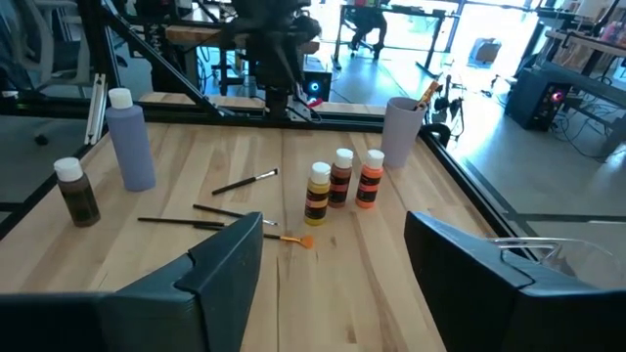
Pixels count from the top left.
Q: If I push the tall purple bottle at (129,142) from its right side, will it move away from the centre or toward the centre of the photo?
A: Away from the centre
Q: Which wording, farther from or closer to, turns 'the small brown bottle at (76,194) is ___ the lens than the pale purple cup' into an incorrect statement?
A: Farther from
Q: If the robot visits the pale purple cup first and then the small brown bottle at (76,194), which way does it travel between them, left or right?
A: Left
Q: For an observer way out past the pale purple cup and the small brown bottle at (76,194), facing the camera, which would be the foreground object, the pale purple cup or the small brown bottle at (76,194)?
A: The pale purple cup
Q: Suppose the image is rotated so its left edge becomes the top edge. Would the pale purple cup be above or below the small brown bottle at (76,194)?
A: Below
